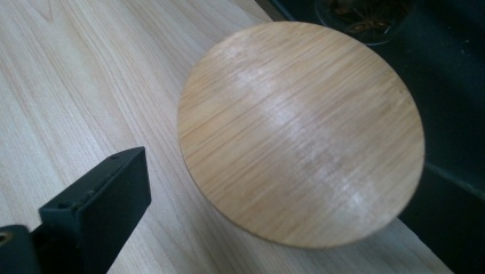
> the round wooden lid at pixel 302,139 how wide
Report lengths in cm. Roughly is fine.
7
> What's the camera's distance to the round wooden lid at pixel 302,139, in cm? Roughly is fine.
6
